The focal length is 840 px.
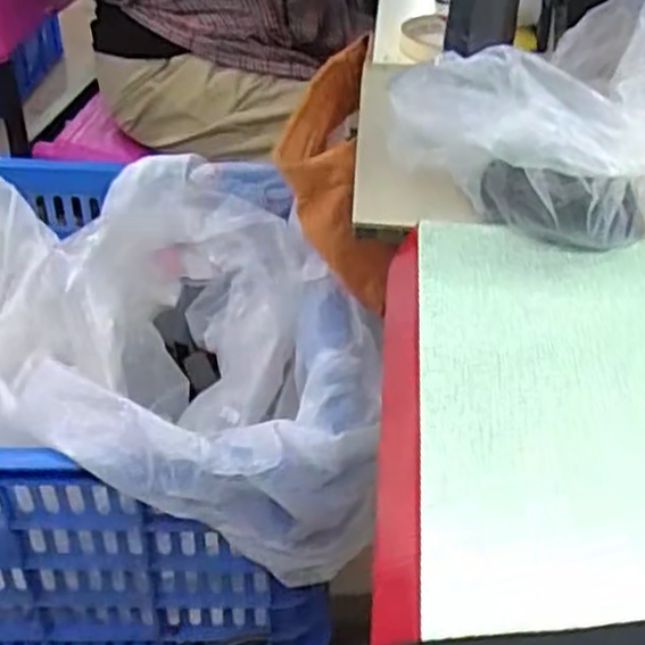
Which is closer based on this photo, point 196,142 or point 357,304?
point 357,304

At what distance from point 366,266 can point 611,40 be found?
0.25 m

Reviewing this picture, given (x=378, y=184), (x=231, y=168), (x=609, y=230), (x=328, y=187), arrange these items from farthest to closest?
(x=231, y=168), (x=328, y=187), (x=378, y=184), (x=609, y=230)

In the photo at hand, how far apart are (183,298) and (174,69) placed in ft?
1.01

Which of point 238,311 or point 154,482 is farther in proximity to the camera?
point 238,311

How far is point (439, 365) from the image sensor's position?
406 millimetres

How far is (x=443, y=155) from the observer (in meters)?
0.48

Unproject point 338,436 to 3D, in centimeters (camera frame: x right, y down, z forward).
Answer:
(1.1, 7.7, 57.0)

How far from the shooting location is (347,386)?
0.64 m

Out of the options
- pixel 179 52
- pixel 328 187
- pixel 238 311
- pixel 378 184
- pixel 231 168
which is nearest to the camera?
pixel 378 184

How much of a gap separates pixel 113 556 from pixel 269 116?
55.0 centimetres

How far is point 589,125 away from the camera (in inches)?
17.47

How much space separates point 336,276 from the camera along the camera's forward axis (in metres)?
0.71

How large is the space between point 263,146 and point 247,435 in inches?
20.84

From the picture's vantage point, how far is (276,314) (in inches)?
28.74

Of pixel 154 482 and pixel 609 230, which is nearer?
pixel 609 230

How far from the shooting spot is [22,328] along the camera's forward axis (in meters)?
0.74

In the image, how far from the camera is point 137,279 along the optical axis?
861mm

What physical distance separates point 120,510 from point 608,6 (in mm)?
493

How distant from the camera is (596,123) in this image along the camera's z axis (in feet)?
1.46

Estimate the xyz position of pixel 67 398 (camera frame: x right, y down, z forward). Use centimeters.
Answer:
(-17.5, 5.2, 58.3)

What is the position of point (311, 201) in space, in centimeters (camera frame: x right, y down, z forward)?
(-0.9, -9.7, 67.1)

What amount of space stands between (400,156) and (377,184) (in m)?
0.03
